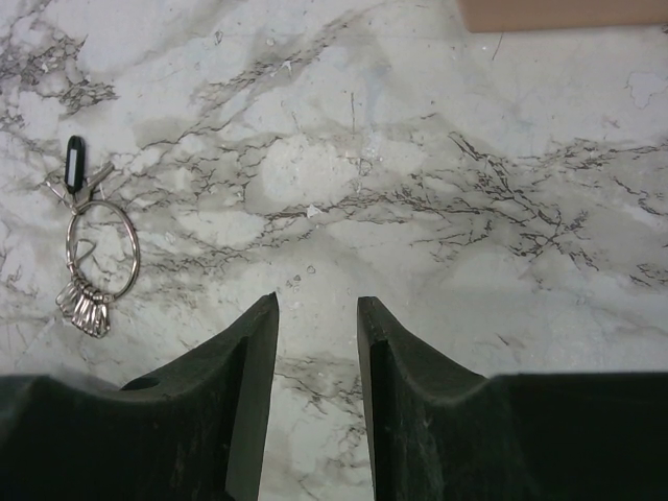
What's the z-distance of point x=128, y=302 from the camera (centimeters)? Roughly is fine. 33 cm.
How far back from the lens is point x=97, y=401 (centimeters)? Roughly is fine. 4 cm.
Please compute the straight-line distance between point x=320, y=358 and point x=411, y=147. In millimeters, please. 142 mm.
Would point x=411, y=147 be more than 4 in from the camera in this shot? Yes.
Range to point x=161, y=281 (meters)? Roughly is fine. 0.32 m.
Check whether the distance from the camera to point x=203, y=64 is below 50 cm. Yes.
